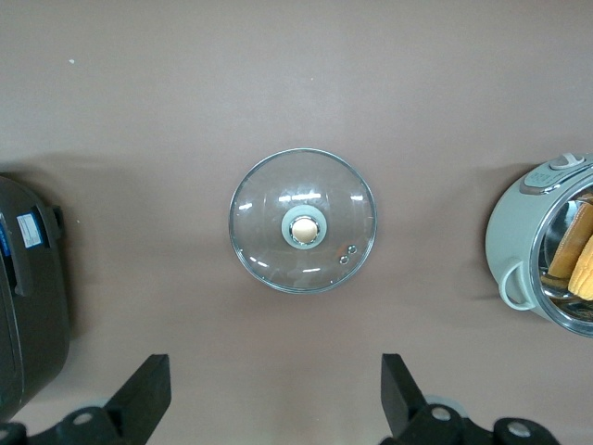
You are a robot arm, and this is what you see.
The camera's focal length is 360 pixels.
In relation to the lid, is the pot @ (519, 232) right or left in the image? Right
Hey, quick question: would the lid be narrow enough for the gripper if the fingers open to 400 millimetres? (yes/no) Yes
